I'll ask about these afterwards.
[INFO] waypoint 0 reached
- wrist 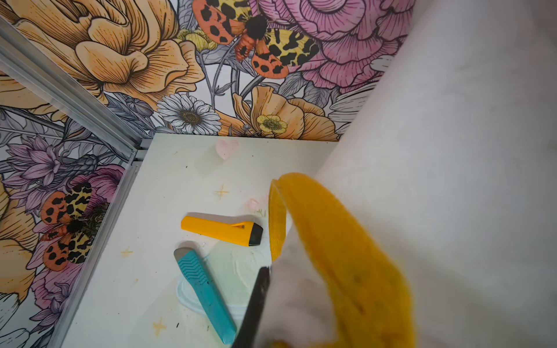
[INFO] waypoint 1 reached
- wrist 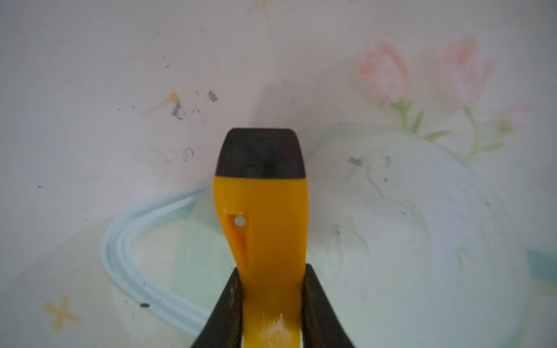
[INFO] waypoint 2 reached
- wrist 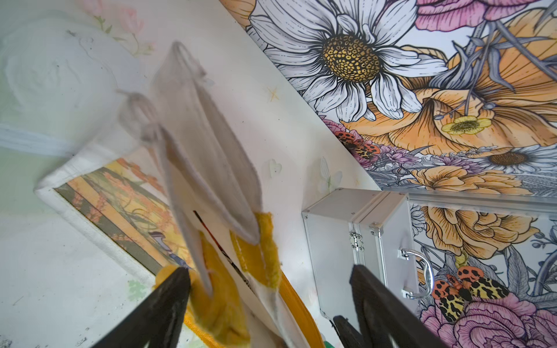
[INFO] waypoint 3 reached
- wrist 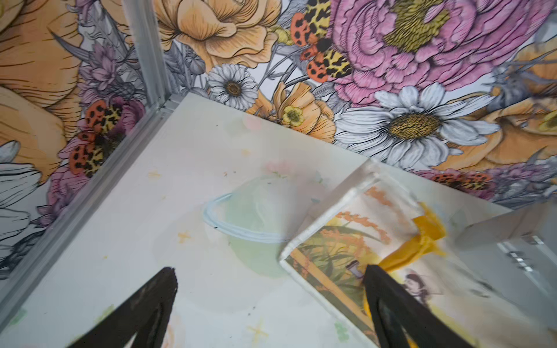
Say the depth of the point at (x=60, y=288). 11 inches
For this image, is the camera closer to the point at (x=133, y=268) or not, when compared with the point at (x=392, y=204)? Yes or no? No
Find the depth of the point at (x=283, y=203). 16 inches
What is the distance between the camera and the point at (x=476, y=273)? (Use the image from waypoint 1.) 4 inches
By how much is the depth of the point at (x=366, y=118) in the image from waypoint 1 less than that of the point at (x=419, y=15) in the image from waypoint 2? 6 inches
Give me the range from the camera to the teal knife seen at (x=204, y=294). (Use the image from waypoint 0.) 12 inches
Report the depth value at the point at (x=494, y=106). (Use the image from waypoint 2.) 13 inches
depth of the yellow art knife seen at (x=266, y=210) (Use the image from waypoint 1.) 3 inches
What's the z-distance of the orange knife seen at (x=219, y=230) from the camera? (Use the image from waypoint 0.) 13 inches
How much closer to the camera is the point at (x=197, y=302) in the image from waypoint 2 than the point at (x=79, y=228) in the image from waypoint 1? 1 inch
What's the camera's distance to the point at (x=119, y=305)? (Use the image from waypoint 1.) 5 inches
